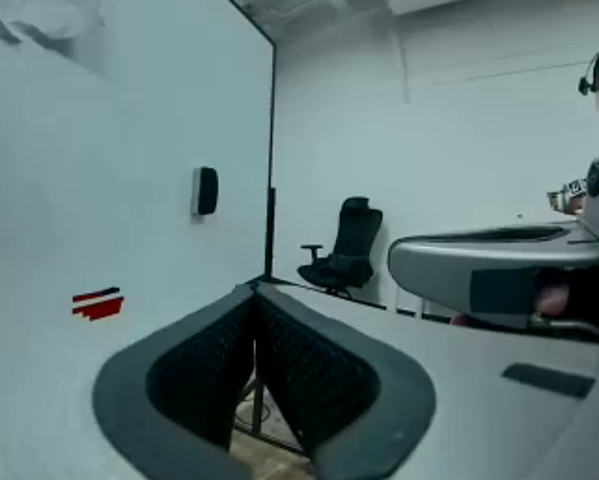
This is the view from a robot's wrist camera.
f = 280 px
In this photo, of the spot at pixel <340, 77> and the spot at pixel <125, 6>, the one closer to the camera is the spot at pixel <125, 6>.
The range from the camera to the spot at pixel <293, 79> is 2.95 meters.
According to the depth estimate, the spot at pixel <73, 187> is 0.36 meters from the camera.
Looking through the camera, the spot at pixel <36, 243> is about 0.32 meters away.
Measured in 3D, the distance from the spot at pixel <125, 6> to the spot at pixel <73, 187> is 0.36 meters.
